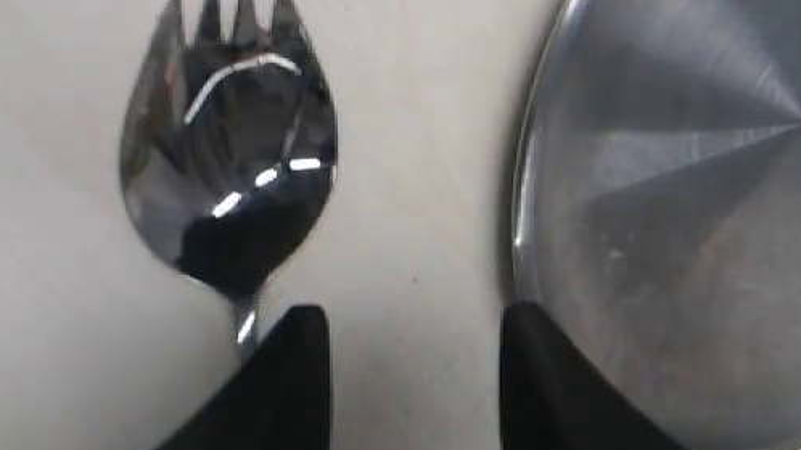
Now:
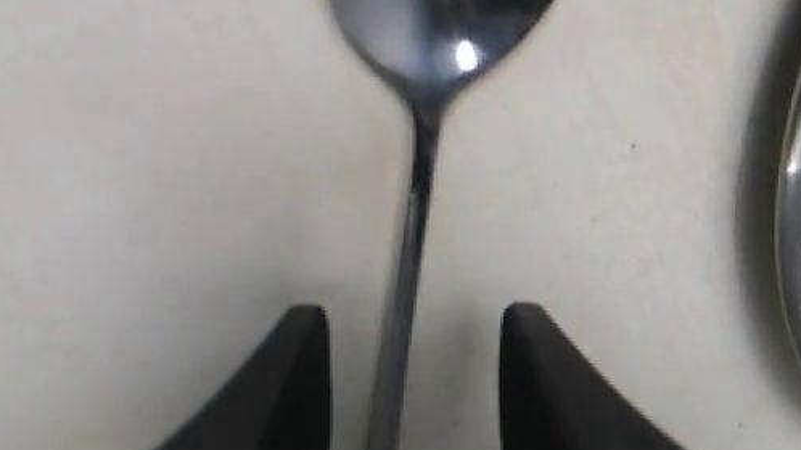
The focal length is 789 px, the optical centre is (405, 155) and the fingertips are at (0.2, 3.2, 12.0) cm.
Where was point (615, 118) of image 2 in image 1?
[395, 265]
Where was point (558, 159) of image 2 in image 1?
[358, 303]
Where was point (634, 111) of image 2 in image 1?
[409, 257]
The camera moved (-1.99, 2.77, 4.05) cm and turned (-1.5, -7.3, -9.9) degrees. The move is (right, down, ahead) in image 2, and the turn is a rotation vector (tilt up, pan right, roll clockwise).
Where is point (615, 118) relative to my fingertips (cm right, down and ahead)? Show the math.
In image 1: (395, 265)
Lens distortion: small
Without the rotation = (395, 265) rotated by (1.5, 7.3, 9.9) degrees = (478, 250)
Shift in x = 478 − 615 = -137 px
Pixels from centre = 478 − 405 = 73 px
Depth = (focal length × move right − pixels from centre × move ahead) / shift = (789 × (-1.99) − 73 × 4.05) / (-137) = (-1570.11 − 295.65) / (-137) = -1865.76 / (-137) = 13.6 cm
Right of the camera = (x − centre x) × depth / focal length = (615 − 405) × 13.6 / 789 = 3.6 cm
Down from the camera = (y − centre y) × depth / focal length = (118 − 155) × 13.6 / 789 = -0.6 cm
Offset = (right, down, depth) − fingertips = (3.6, -0.6, 13.6) − (0.2, 3.2, 12.0) = (3.4, -3.8, 1.6) cm
Would the fingertips close on that exact spot? no
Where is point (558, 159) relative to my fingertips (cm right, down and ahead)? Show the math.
In image 1: (358, 303)
Lens distortion: small
Without the rotation = (358, 303) rotated by (1.5, 7.3, 9.9) degrees = (435, 280)
Shift in x = 435 − 558 = -123 px
Pixels from centre = 435 − 405 = 30 px
Depth = (focal length × move right − pixels from centre × move ahead) / shift = (789 × (-1.99) − 30 × 4.05) / (-123) = (-1570.11 − 121.5) / (-123) = -1691.61 / (-123) = 13.8 cm
Right of the camera = (x − centre x) × depth / focal length = (558 − 405) × 13.8 / 789 = 2.7 cm
Down from the camera = (y − centre y) × depth / focal length = (159 − 155) × 13.8 / 789 = 0.1 cm
Offset = (right, down, depth) − fingertips = (2.7, 0.1, 13.8) − (0.2, 3.2, 12.0) = (2.5, -3.1, 1.8) cm
Would the fingertips close on that exact spot? no
